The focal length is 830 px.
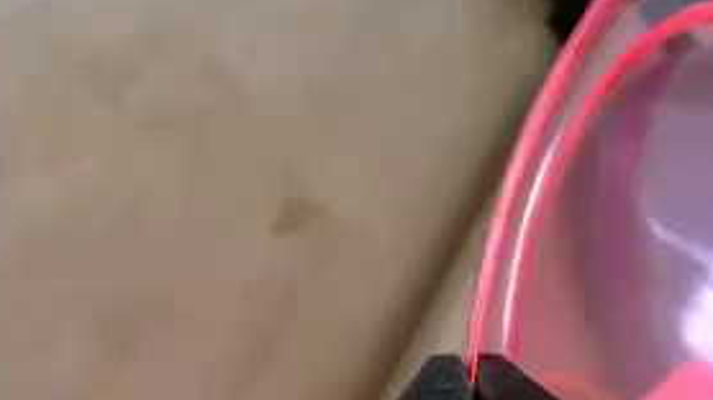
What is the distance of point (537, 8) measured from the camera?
467 millimetres

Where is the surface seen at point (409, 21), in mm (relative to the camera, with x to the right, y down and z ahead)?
(25, -83, 398)

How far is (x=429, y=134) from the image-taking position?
15.51 inches

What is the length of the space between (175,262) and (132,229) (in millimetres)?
20

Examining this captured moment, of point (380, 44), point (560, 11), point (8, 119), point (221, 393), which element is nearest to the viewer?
point (8, 119)

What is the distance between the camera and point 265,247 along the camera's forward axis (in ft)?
1.062

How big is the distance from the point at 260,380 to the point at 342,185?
0.091 m

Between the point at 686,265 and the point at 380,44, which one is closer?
the point at 686,265

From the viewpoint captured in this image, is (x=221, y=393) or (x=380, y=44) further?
(x=380, y=44)

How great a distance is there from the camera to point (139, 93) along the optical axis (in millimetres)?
302

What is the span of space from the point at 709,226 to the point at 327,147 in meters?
0.220

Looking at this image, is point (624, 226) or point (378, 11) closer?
point (624, 226)

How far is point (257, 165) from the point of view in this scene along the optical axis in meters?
0.328

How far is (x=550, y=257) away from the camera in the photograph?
13.2 cm

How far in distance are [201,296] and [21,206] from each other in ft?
0.226

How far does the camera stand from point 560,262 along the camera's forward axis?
133 millimetres

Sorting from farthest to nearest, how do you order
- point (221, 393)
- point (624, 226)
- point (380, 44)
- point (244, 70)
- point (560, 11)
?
point (560, 11) > point (380, 44) > point (244, 70) > point (221, 393) > point (624, 226)

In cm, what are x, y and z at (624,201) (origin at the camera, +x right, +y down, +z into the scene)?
(4.6, 0.0, 14.1)

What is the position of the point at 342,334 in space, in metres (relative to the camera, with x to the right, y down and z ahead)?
(-0.006, 0.056, 0.340)

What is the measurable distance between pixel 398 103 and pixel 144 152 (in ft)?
0.429

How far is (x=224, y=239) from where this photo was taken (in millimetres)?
312

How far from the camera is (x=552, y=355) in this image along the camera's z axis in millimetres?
131
